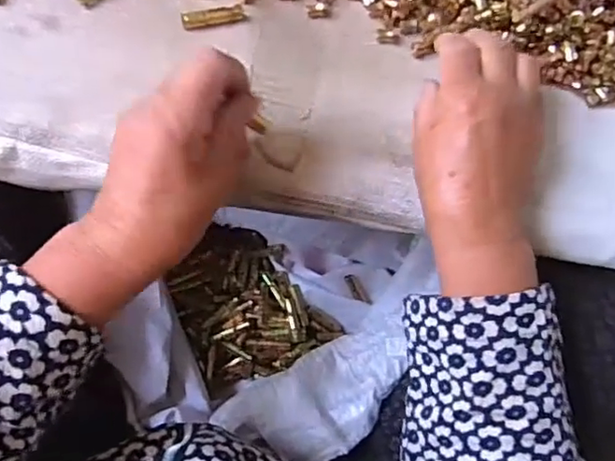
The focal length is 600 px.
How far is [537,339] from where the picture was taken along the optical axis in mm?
329

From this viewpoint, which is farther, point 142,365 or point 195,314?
point 195,314

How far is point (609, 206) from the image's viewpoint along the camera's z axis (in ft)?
1.262

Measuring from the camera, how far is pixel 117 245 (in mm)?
298

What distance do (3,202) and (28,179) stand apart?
4.8 centimetres

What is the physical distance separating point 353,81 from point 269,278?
0.252 m

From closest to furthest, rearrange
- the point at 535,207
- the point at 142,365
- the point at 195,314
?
the point at 535,207
the point at 142,365
the point at 195,314

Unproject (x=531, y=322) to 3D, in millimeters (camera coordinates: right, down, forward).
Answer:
(123, 51, 328)

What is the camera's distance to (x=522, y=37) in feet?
1.265

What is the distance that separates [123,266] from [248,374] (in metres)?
0.301

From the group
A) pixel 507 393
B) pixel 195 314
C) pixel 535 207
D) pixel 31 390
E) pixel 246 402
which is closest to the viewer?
pixel 31 390

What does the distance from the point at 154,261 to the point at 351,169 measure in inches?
5.45

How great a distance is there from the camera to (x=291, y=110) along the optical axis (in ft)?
1.254

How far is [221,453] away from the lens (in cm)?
34.1

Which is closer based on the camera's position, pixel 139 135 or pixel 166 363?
pixel 139 135

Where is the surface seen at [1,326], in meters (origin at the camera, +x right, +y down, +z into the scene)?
(-0.145, 0.046, 0.285)

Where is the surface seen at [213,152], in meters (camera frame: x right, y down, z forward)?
(-0.048, -0.040, 0.309)

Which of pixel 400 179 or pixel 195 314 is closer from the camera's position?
pixel 400 179

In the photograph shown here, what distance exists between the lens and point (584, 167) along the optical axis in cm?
39.0

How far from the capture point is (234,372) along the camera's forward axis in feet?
1.909

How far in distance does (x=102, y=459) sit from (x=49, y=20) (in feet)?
0.904

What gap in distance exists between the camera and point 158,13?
1.275 feet

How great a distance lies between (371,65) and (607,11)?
0.156 metres
